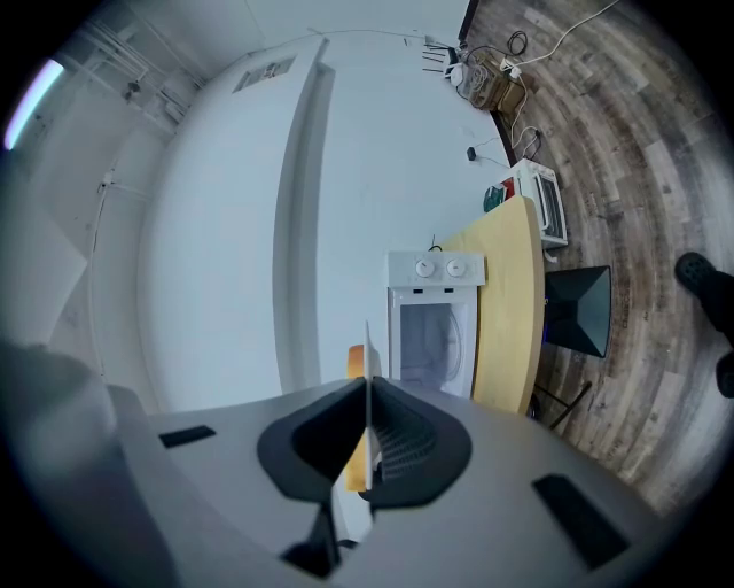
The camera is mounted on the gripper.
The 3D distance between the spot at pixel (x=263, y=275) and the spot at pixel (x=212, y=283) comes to 14.7 in.
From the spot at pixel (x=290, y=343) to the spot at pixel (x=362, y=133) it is 53.3 in.
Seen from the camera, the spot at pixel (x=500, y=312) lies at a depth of 13.5 in.
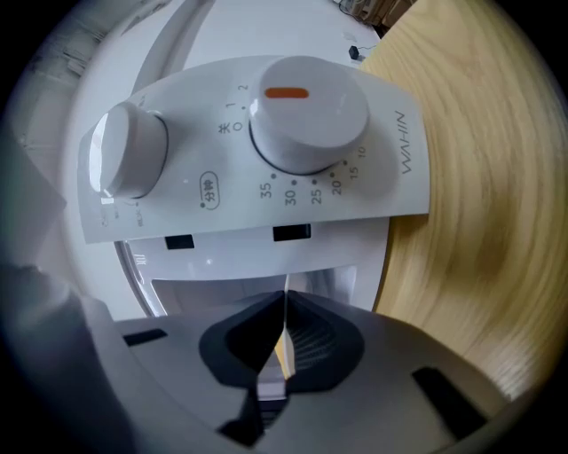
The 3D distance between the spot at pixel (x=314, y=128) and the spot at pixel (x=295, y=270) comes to 3.3 in.
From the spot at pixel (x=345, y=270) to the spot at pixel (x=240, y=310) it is 3.8 in.
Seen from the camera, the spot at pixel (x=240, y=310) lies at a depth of 2.6 in.
